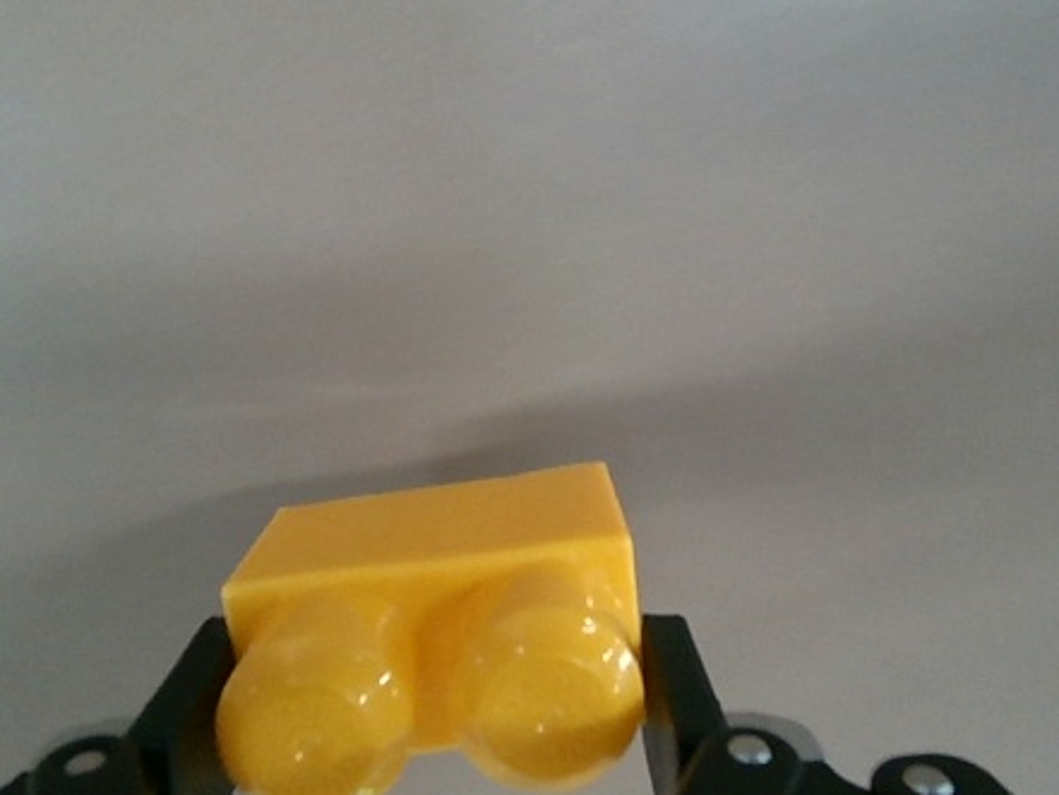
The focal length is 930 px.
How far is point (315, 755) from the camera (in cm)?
12.3
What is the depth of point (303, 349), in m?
0.214
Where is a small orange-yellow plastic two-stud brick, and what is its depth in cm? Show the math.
Pixel: (407, 623)
Endpoints: (235, 669), (638, 619)
Apparent size = √((638 − 235)² + (669 − 619)²) = 406 px
Real size ≈ 5.8 cm
Distance = focal length × real size ÷ apparent size = 930 × 5.8 ÷ 406 = 13.3 cm
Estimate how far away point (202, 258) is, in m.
0.209
